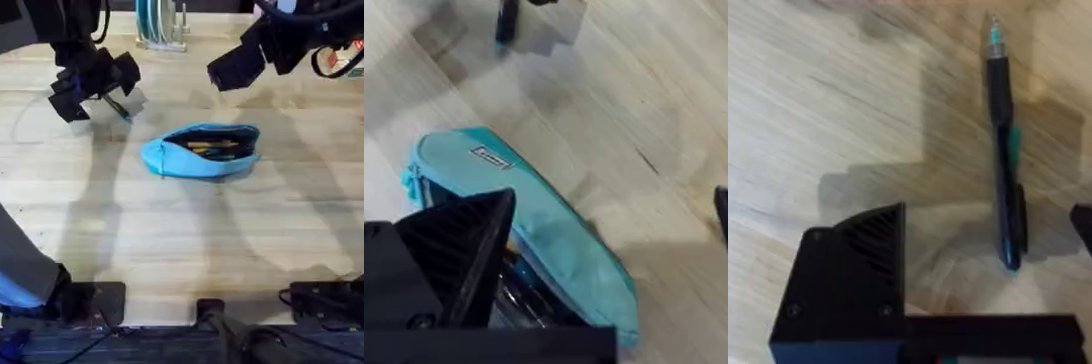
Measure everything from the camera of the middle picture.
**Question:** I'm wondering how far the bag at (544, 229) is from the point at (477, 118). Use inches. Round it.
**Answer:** 6 inches

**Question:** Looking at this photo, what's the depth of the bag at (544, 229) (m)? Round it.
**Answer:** 0.32 metres

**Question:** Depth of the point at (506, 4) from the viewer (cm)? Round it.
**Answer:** 43 centimetres

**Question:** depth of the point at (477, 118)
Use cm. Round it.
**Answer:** 43 centimetres

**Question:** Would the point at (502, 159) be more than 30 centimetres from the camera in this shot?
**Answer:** yep

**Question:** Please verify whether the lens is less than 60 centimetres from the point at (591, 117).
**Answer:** yep

